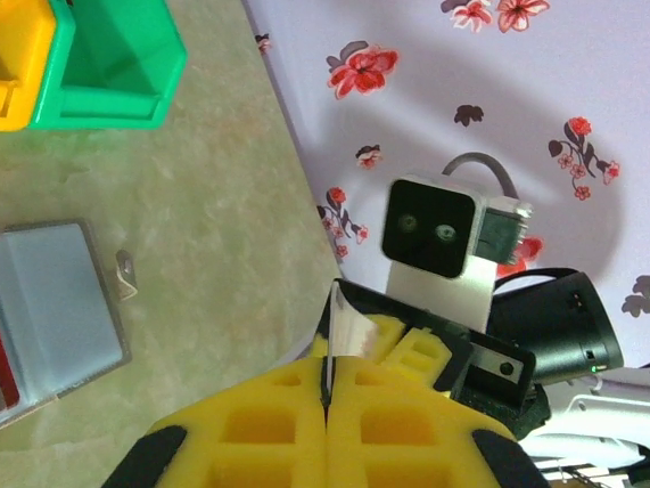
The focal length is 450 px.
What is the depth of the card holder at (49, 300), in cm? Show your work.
Real size: about 9.8 cm
Edges: (8, 231), (43, 403)
Size in the image = sqrt((43 - 8)^2 + (403 - 231)^2) = 176 px
Distance = focal length * real size / size in the image = 450 * 9.8 / 176 = 25.1 cm
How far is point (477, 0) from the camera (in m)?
0.65
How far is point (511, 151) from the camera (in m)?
0.66
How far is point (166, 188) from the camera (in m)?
0.40
